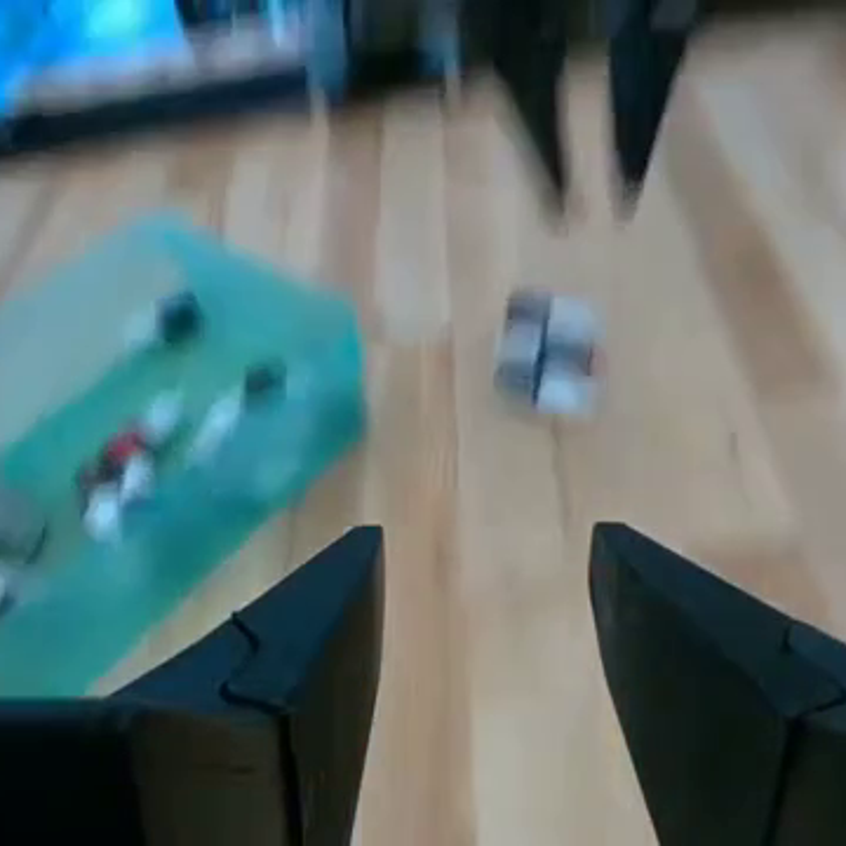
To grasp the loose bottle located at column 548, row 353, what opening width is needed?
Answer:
46 mm
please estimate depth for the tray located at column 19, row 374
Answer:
413 mm
